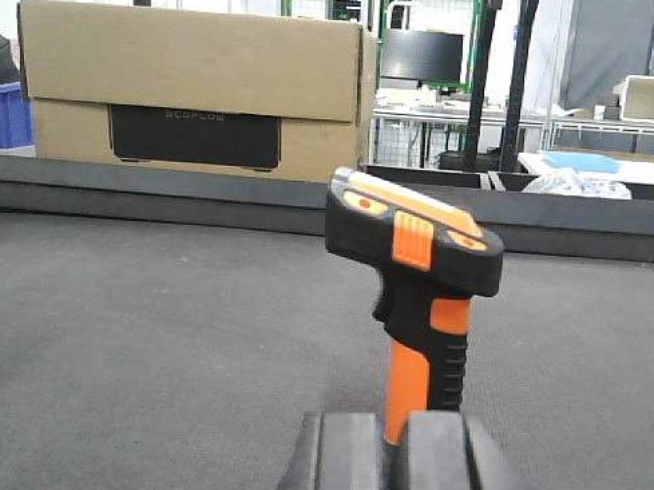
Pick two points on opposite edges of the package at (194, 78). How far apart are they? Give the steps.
Actual span: about 21.3 cm
Edge pixels: (186, 169), (200, 13)
Apparent span = sqrt((200 - 186)^2 + (169 - 13)^2) = 157 px
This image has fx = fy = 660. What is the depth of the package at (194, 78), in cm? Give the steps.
Distance = focal length * actual span / apparent span = 660 * 21.3 / 157 = 89.5 cm
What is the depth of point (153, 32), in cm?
90.4
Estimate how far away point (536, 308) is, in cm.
70.7
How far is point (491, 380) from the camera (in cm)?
53.5
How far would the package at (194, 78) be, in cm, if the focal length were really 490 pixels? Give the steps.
Distance = focal length * actual span / apparent span = 490 * 21.3 / 157 = 66.5 cm
